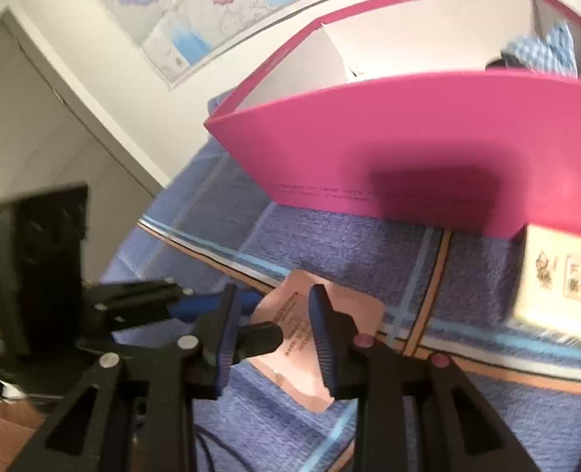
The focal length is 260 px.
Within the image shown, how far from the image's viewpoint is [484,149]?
8.4 centimetres

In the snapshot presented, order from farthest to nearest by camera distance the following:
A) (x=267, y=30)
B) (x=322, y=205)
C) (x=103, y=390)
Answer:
(x=267, y=30), (x=322, y=205), (x=103, y=390)

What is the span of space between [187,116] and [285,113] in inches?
27.13

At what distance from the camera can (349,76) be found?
0.29m

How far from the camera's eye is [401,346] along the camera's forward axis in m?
0.15

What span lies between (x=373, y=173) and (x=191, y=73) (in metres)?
0.56

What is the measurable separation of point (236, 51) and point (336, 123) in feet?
1.35

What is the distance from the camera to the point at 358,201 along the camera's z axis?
0.19 meters

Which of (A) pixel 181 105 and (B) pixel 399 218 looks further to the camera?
(A) pixel 181 105

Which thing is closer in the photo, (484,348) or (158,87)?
(484,348)

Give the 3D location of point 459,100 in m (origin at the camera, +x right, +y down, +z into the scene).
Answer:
(0.063, -0.048, 0.072)

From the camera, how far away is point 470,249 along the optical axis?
0.508ft

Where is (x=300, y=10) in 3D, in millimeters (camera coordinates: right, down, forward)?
(20, -316, 269)

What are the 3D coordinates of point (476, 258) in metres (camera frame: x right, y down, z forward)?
(0.130, 0.017, 0.149)

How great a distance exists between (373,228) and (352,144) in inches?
3.99

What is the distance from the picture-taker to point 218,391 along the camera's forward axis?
0.217 ft

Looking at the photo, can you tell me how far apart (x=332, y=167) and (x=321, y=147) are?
0.02m

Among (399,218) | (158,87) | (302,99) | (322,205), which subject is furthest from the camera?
(158,87)

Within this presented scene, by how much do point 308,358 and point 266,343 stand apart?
0.083 ft

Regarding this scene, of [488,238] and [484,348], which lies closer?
[484,348]

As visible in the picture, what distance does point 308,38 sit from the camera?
23.6cm

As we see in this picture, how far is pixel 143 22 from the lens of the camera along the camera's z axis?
1.223ft

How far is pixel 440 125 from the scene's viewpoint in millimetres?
88
